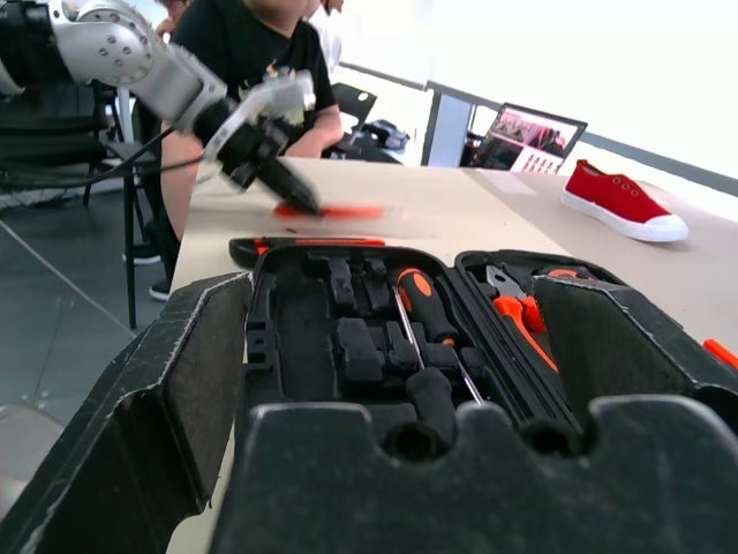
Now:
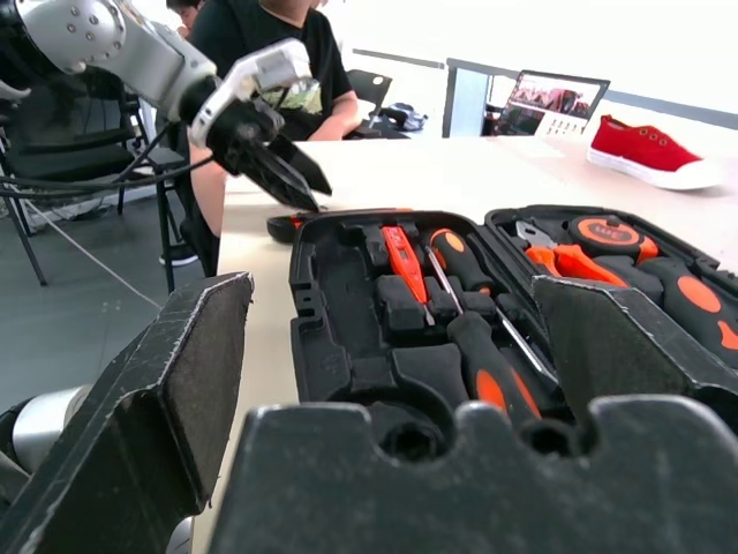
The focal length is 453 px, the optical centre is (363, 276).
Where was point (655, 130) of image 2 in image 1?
[627, 180]
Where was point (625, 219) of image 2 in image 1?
[594, 272]
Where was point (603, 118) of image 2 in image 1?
[579, 162]
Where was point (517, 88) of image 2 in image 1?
[498, 119]
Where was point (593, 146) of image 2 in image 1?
[567, 188]
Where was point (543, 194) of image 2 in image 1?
[515, 237]
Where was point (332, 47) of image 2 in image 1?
[319, 60]
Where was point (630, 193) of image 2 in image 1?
[599, 239]
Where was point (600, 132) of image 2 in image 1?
[575, 175]
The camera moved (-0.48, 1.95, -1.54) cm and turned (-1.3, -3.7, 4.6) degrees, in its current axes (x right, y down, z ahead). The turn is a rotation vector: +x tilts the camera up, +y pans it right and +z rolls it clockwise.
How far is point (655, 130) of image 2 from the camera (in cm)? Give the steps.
Same point in image 1: (627, 180)
Lens distortion: small
Without the rotation = (627, 180) rotated by (1.3, 3.7, -4.6) degrees = (660, 142)
Disparity in y = 142 − 130 = 12 px
Pixels from centre = 142 − 276 = -134 px
Depth = (focal length × move down − pixels from centre × move ahead) ÷ disparity = (453 × 1.95 − (-134) × (-1.54)) ÷ 12 = (883.35 − 206.36) ÷ 12 = 676.99 ÷ 12 = 56.4 cm
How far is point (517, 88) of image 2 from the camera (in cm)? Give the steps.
Same point in image 1: (498, 119)
Lens distortion: small
Without the rotation = (498, 119) rotated by (1.3, 3.7, -4.6) degrees = (518, 92)
Disparity in y = 92 − 88 = 4 px, too small to triangulate
Estimated depth ≈ 107.9 cm
